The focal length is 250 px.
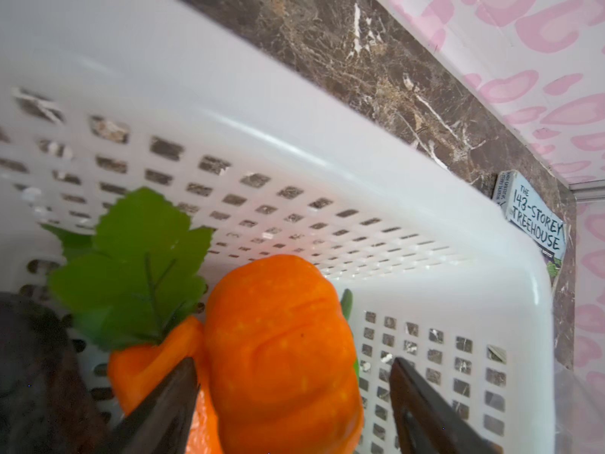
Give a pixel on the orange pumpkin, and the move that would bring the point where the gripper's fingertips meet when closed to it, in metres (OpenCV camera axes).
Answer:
(279, 334), offset (-0.003, -0.016, -0.006)

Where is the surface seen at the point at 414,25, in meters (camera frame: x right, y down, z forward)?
(0.116, -0.196, 0.270)

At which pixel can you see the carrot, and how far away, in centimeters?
(149,365), 8.0 centimeters

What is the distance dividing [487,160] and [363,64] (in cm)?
22.7

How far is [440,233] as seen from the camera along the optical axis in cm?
9.2

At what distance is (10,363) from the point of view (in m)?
0.074

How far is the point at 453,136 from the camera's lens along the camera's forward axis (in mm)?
295

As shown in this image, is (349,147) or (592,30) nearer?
(349,147)

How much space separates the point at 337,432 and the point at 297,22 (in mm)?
225

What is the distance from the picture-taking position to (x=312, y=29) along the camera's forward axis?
0.625 feet

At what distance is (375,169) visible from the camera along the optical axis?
66 millimetres

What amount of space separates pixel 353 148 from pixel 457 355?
0.137 metres

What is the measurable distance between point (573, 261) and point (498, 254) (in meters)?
0.617

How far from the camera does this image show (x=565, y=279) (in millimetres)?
494

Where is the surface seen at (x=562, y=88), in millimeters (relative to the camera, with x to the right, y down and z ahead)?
(338, -169, 348)

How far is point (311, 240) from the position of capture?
100 millimetres

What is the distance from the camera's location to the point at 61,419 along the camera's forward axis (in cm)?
7.9

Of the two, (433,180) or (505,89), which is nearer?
(433,180)

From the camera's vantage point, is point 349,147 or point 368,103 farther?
point 368,103
